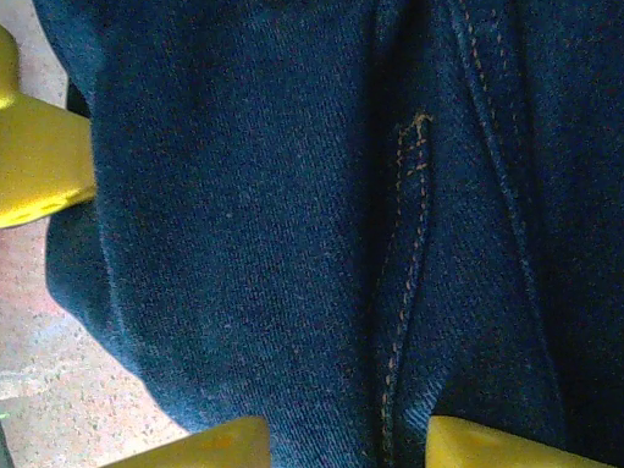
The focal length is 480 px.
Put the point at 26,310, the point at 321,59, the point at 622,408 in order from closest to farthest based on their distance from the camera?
the point at 622,408, the point at 321,59, the point at 26,310

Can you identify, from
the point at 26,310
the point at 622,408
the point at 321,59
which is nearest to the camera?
the point at 622,408

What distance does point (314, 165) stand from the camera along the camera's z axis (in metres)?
0.102

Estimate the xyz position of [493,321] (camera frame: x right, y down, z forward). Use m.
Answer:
(0.032, 0.016, 0.082)

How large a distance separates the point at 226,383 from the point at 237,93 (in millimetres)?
67

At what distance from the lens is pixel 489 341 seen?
8.1 cm

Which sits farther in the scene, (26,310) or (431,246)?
(26,310)

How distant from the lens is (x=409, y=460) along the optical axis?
8.8cm

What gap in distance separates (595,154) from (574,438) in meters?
0.052

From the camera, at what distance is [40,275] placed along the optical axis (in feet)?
1.020

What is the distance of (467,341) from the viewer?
83 mm

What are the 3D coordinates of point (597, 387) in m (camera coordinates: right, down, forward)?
(0.051, 0.027, 0.080)

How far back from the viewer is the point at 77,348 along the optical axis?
0.270m

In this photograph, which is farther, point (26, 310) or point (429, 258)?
point (26, 310)

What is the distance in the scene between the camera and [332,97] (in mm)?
104

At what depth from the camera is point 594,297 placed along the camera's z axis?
0.082 m

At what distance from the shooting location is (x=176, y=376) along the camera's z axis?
0.371 feet

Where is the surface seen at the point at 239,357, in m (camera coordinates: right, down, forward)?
(-0.015, 0.027, 0.102)

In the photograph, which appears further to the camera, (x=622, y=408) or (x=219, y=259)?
(x=219, y=259)

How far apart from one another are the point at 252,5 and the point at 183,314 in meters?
0.077

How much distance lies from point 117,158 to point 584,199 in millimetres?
108

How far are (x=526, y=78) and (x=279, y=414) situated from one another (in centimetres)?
8.6
